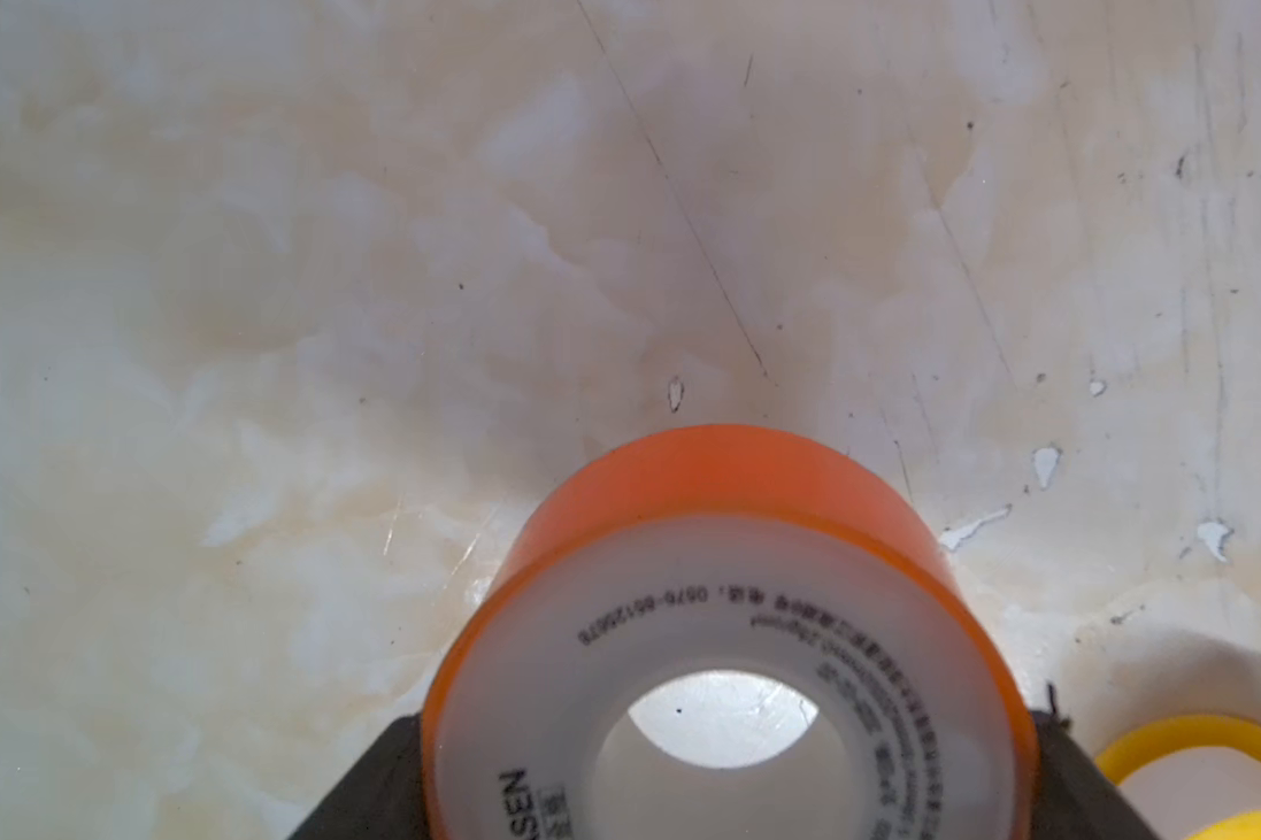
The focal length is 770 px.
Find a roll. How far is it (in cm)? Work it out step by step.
Position in the image: (843, 839)
Edges: (424, 733), (1033, 733)
Size in pixels = 1033 - 424 = 609 px
Real size ~ 6.3 cm
Distance from the camera = focal length * real size / size in pixels = 770 * 6.3 / 609 = 8.0 cm
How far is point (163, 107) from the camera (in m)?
0.149
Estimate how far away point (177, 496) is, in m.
0.157
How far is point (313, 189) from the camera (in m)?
0.149
